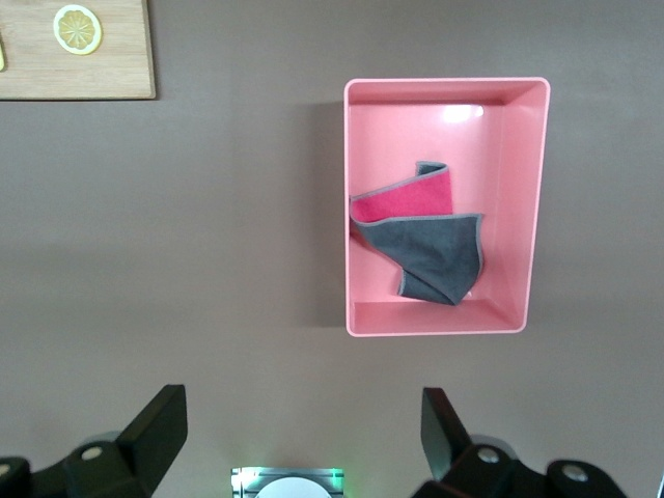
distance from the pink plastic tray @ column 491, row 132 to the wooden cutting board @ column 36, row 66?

0.623 m.

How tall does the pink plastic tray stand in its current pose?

0.089 m.

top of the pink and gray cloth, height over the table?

0.022 m.

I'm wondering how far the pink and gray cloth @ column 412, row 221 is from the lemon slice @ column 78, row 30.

0.510 m.

